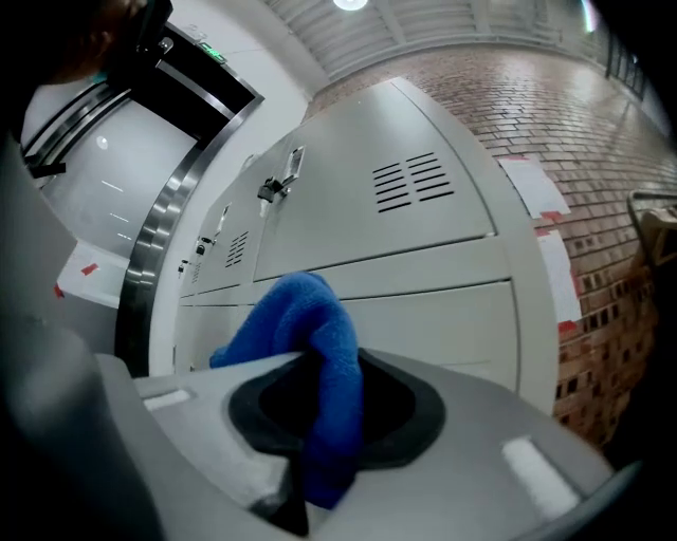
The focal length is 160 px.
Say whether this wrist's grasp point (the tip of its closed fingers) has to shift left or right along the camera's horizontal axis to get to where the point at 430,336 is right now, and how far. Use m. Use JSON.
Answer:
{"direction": "right", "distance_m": 0.066}

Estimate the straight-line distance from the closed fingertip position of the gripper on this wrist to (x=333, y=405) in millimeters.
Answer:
40

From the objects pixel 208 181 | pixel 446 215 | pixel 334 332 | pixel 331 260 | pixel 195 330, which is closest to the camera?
pixel 334 332

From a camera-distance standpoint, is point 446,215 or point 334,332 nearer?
point 334,332

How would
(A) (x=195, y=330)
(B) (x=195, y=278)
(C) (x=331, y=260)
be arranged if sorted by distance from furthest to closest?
1. (B) (x=195, y=278)
2. (A) (x=195, y=330)
3. (C) (x=331, y=260)

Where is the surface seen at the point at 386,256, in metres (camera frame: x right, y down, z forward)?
(0.038, -0.011, 0.125)

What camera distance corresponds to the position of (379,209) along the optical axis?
0.463 ft

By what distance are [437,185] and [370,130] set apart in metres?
0.16

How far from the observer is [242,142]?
833 millimetres

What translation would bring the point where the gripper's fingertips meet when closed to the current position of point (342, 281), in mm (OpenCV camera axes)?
(9, -43, 30)

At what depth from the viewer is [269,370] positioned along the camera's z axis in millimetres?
64

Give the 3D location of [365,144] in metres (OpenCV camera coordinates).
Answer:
(0.035, -0.173, 0.184)

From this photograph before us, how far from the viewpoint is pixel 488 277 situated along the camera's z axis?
8.3cm

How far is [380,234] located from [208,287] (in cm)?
37.9

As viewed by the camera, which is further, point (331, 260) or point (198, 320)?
point (198, 320)

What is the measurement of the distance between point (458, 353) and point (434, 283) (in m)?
0.05

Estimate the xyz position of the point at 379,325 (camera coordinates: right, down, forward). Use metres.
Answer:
(0.029, 0.041, 0.110)

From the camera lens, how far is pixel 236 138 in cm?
80.4

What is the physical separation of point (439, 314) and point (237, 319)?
0.797 feet

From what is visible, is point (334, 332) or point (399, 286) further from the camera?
point (399, 286)

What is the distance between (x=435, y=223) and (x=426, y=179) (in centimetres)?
5.0

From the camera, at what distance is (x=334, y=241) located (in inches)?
6.11

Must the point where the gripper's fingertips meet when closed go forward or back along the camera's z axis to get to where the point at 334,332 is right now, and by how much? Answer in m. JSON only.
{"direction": "back", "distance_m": 0.019}

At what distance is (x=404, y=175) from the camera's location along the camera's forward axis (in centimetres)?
13.9

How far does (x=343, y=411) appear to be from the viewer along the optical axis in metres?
0.07

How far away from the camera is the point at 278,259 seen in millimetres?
192

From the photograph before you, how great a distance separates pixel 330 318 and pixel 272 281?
12.1 centimetres
